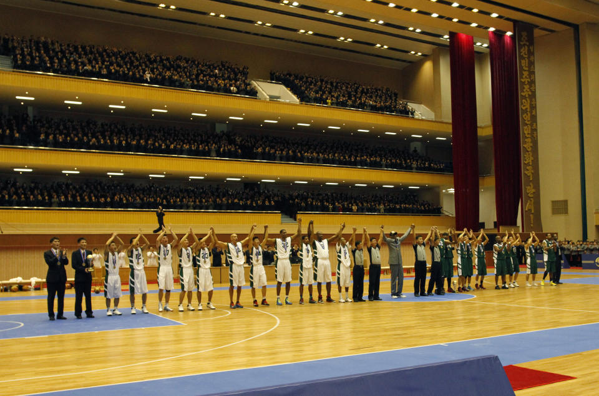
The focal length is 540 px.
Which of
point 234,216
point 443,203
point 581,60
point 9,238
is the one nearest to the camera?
point 9,238

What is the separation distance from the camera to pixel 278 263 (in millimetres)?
15648

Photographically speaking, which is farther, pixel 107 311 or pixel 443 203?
pixel 443 203

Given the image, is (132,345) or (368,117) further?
(368,117)

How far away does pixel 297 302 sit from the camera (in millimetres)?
16375

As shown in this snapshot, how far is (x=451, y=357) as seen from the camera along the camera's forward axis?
777 cm

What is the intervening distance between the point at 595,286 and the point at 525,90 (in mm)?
19923

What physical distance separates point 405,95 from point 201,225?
23875 millimetres

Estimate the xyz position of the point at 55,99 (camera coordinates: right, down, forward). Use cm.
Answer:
(-1335, -541, 2947)

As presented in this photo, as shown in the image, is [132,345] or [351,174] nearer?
[132,345]

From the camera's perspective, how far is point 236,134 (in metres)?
36.4

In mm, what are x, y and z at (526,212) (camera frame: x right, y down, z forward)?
(15150, 935, 35906)

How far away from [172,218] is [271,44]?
1710 cm

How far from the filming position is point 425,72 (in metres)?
43.8

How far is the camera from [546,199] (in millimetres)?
37750

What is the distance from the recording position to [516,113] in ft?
121

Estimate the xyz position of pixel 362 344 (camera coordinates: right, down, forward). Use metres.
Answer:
(1.06, 2.47, 9.09)

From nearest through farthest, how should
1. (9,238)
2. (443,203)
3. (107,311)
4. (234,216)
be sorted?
(107,311) → (9,238) → (234,216) → (443,203)

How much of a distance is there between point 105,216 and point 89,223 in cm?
88

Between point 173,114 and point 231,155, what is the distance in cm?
454

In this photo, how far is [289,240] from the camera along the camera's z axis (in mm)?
15406

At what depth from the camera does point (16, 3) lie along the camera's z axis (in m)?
32.3

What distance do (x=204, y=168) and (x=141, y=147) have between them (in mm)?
3697
